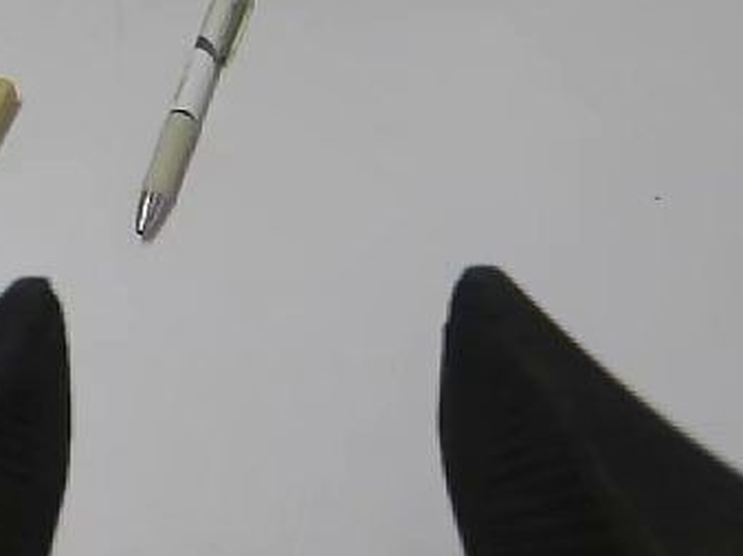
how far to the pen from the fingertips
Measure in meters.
About 0.301 meters

